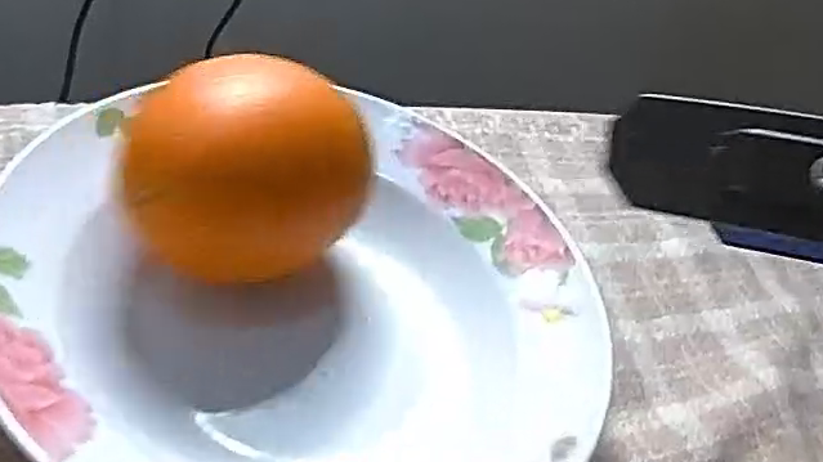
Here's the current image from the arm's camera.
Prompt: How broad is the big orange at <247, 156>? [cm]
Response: 6.8 centimetres.

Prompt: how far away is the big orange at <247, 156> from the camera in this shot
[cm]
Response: 19.9 centimetres.

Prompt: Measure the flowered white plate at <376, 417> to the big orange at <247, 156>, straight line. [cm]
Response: 7.9 centimetres.

